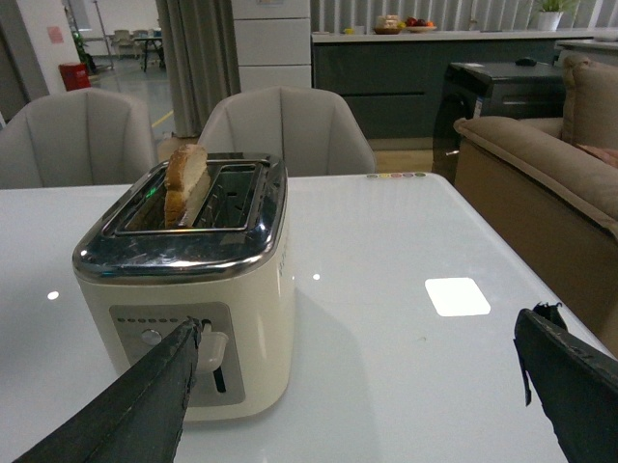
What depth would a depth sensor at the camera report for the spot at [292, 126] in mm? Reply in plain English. Roughly 1060 mm from the viewpoint.
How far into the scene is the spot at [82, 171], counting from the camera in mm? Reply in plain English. Looks like 1072 mm.
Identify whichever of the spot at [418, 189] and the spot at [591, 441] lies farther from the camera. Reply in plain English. The spot at [418, 189] lies farther out.
